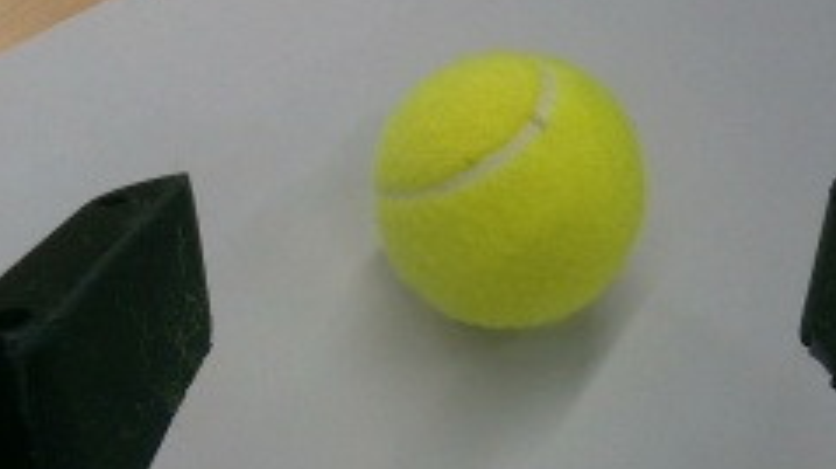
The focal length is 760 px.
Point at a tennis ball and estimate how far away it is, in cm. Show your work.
Pixel: (505, 169)
Opposite edges: (508, 54), (508, 327)
Apparent span = 327 - 54 = 273 px
True span ≈ 6.1 cm
Distance = focal length × true span / apparent span = 760 × 6.1 / 273 = 17.0 cm
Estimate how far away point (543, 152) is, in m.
0.158
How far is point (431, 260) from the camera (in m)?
0.170
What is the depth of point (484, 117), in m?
0.160
